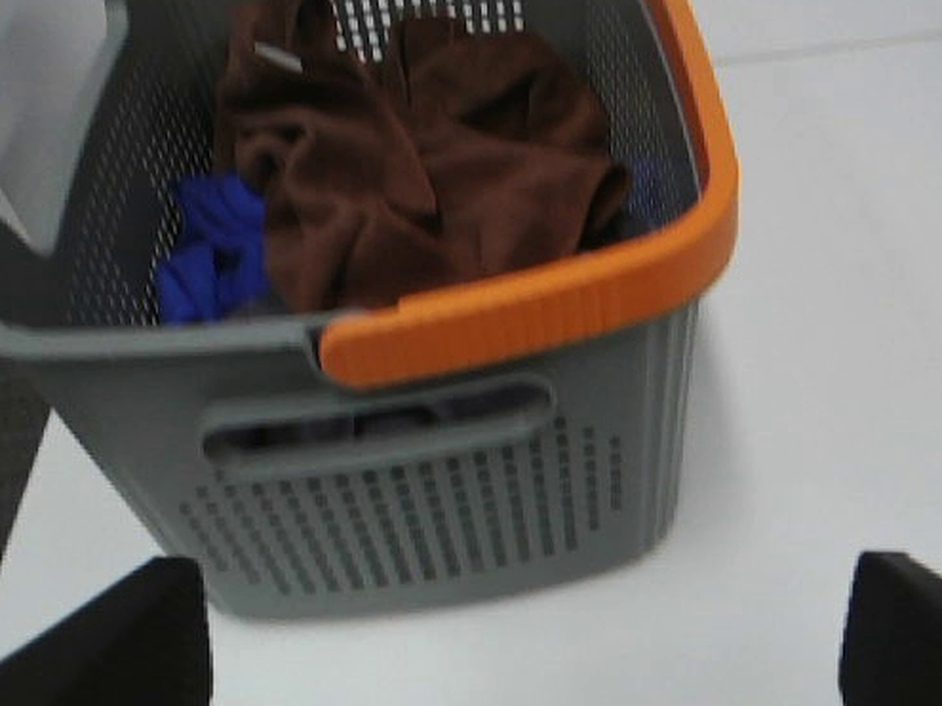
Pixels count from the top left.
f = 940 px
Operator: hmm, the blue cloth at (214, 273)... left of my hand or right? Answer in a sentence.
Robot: Measured against the claw, the blue cloth at (214, 273) lies left.
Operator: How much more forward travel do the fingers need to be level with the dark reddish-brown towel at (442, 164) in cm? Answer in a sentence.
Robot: Along the gripper's pointing direction, the dark reddish-brown towel at (442, 164) lies ahead of the fingertips by 38.5 centimeters.
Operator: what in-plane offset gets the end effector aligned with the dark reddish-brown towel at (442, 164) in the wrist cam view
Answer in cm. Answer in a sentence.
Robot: To face the dark reddish-brown towel at (442, 164) head-on, the hand should translate 3.7 centimeters to the left and 0.3 centimeters up.
